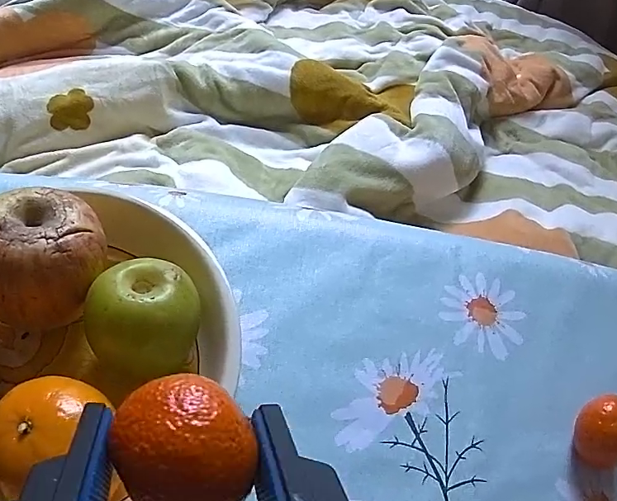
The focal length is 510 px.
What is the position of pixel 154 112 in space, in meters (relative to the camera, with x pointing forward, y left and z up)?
(0.624, 0.193, 0.183)

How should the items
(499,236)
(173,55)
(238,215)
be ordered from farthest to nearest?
1. (173,55)
2. (499,236)
3. (238,215)

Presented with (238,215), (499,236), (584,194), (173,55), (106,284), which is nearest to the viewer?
(106,284)

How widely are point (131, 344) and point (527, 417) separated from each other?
19.7 cm

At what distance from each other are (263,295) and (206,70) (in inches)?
19.21

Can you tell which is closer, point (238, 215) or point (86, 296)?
point (86, 296)

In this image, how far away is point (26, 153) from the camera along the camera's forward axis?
0.589 meters

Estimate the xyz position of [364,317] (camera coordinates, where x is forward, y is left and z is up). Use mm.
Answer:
(263, -30, -34)

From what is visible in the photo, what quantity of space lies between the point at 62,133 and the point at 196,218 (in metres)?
0.417

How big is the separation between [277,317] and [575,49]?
1.016 meters

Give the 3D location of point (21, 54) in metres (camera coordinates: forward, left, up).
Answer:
(0.659, 0.427, 0.321)

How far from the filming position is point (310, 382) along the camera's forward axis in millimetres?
236

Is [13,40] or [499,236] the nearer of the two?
[499,236]

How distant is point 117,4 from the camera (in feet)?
2.348

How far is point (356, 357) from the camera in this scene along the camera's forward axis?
0.247 meters

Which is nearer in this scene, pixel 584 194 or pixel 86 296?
pixel 86 296

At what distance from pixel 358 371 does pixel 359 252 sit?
0.242 ft

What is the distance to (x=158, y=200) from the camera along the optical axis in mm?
302

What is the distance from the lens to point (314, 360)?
0.244m

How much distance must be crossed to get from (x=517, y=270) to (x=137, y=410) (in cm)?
26.0

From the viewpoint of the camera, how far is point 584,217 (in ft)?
1.855

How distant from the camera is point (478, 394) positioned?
242 mm

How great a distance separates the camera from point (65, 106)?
0.598 meters
